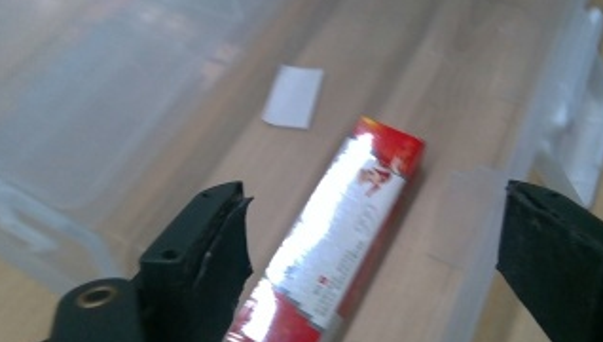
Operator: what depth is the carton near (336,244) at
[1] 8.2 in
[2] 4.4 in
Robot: 1
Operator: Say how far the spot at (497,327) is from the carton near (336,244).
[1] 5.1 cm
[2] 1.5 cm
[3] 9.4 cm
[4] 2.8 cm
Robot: 3
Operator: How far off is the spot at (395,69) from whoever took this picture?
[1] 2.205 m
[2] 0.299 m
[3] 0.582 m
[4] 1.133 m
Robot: 2
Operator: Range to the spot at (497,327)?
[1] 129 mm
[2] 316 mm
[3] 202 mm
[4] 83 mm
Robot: 3
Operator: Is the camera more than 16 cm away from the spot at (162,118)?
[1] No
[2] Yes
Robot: 2
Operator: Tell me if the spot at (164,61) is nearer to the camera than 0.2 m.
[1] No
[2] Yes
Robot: 1
